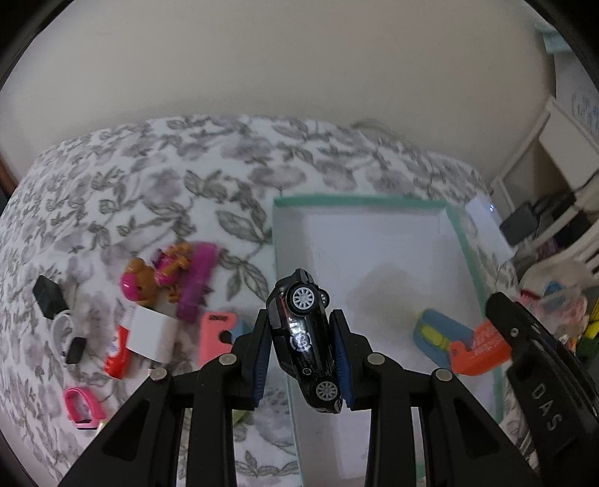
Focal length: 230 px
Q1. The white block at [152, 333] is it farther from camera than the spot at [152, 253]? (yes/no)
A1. No.

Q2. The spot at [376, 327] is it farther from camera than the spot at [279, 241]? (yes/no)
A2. No.

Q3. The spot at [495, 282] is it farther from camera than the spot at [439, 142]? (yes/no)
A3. No.

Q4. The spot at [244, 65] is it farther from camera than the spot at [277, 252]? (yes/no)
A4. Yes.

